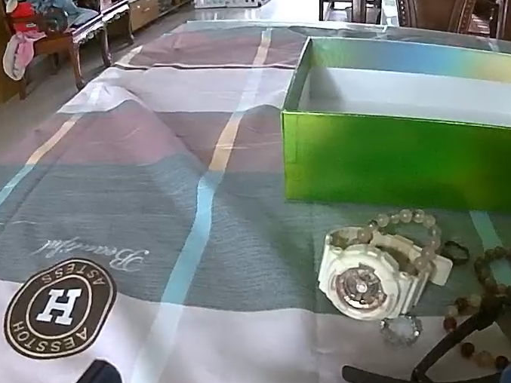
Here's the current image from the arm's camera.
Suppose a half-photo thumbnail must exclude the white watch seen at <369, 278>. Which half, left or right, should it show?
left

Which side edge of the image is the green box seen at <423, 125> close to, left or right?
right

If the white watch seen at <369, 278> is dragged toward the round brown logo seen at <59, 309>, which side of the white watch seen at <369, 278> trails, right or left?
right

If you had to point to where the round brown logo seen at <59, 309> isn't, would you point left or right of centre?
right

